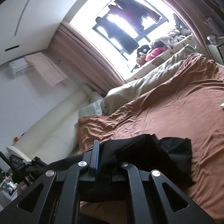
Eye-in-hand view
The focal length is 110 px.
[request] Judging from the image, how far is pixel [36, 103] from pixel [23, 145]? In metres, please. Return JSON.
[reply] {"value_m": 0.69}
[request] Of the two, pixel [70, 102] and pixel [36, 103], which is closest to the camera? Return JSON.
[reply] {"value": "pixel [36, 103]"}
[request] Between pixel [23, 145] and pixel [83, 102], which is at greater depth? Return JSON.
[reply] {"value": "pixel [83, 102]"}
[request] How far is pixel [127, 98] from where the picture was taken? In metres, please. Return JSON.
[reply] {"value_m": 1.26}
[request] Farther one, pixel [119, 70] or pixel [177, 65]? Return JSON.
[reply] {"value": "pixel [119, 70]"}
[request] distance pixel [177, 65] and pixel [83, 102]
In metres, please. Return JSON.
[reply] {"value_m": 1.59}
